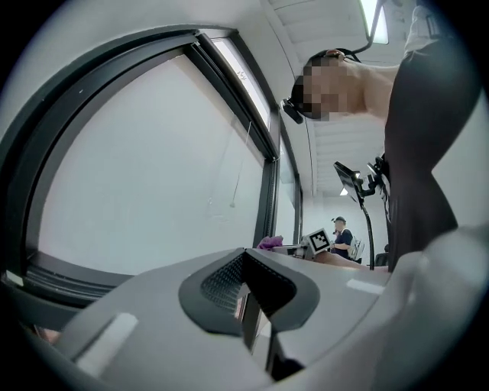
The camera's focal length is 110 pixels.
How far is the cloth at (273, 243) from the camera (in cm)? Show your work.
True size ≈ 8.4 cm
Edges: (259, 243), (282, 243)
Size in the image = 282 − 259 = 23 px
Distance = focal length × true size ÷ size in the image = 110 × 8.4 ÷ 23 = 40.2 cm
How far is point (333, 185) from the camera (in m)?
2.457
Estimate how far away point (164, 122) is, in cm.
25.0
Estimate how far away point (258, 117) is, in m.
0.533
